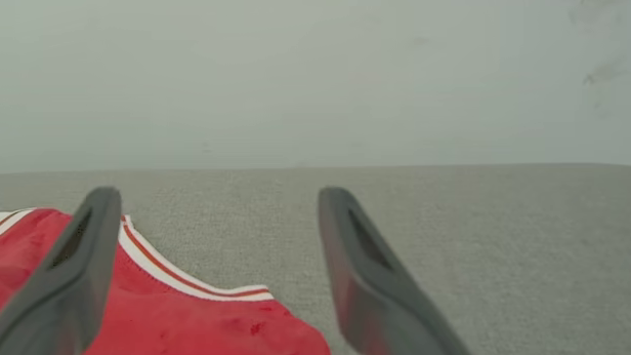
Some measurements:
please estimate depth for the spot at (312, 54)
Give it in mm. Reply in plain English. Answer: Around 628 mm.
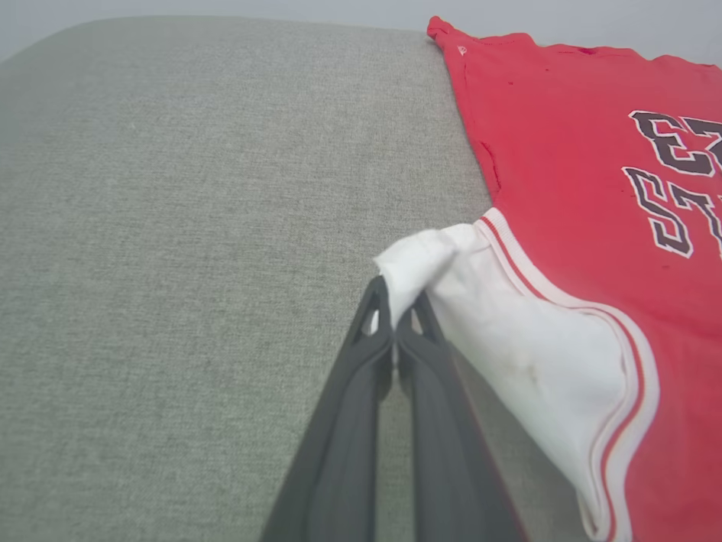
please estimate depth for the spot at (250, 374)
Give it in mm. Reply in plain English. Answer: Around 163 mm.
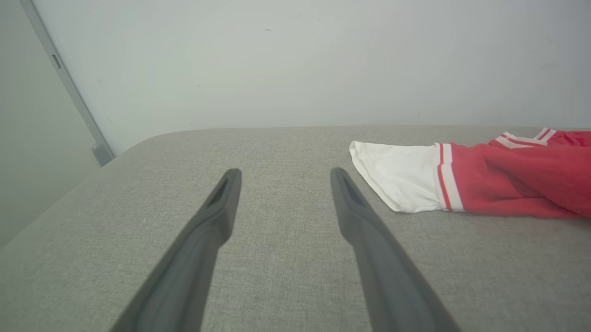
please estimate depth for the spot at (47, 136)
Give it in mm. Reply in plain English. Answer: Around 587 mm.
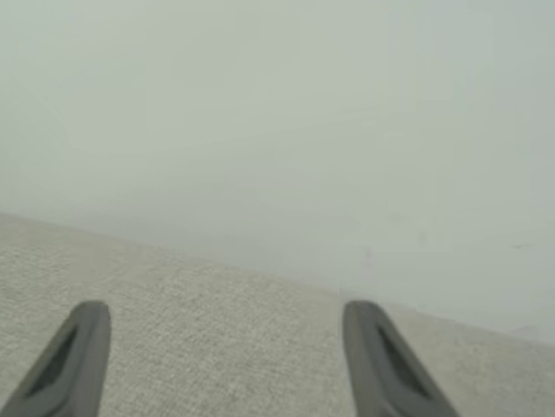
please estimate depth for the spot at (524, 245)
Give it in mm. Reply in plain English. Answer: Around 455 mm.
